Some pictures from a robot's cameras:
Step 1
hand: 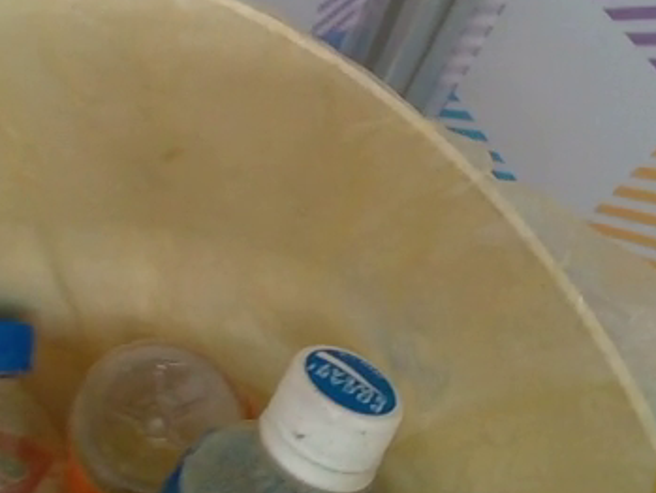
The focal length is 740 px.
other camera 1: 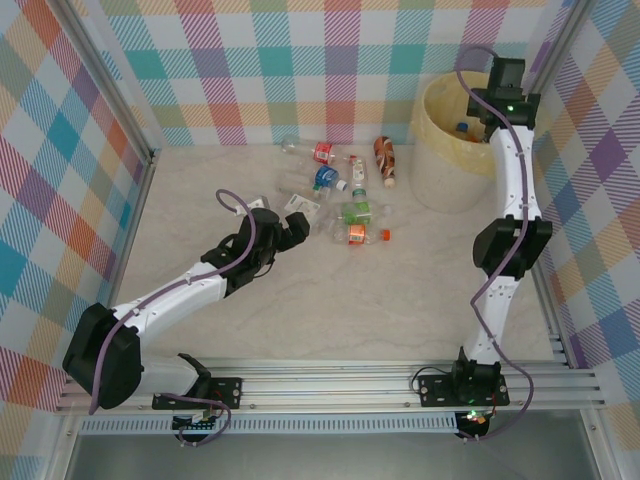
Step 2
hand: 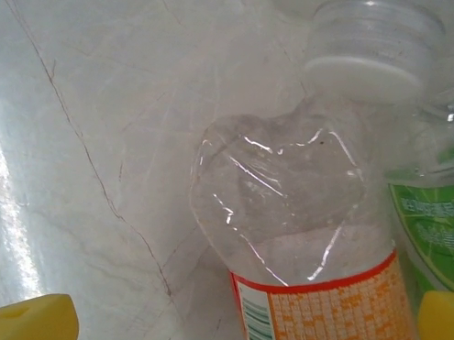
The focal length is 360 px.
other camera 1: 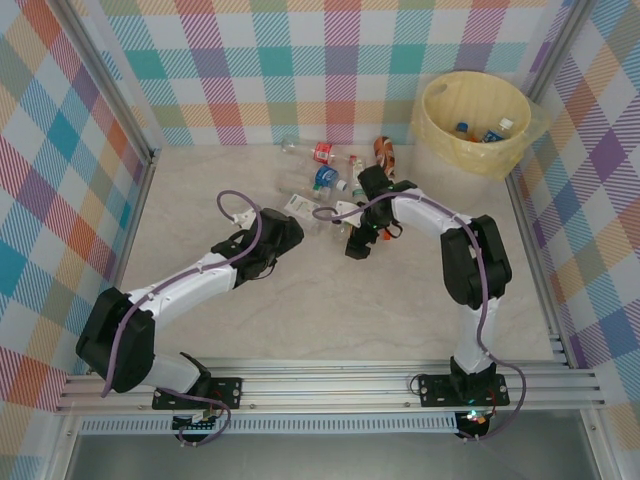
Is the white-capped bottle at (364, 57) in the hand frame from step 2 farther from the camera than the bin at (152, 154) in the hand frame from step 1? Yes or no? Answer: No.
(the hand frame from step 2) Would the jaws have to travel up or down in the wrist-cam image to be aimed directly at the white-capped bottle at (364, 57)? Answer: up
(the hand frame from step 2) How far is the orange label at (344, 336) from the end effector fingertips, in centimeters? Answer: 2.5
